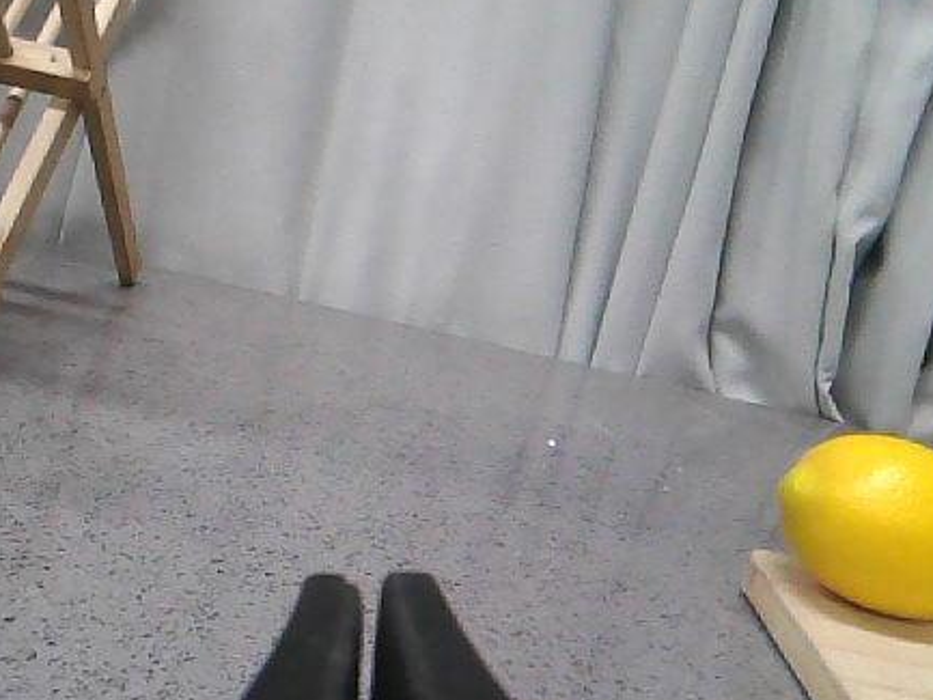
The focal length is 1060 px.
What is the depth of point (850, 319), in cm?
75.5
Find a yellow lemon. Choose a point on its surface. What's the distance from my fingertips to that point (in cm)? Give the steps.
Where the fingertips would meet: pixel (368, 648), depth ≈ 11.6 cm
Yellow lemon: pixel (895, 528), depth ≈ 37.4 cm
Forward = object depth − fingertip depth = 37.4 − 11.6 = 25.8 cm
Right of the fingertips ≈ 18.3 cm
Down from the fingertips ≈ 3.1 cm
Straight-line distance = √(forward² + right² + down²) = √(25.8² + 18.3² + 3.1²) = 31.8 cm
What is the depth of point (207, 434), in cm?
49.0
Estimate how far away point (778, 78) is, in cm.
71.7
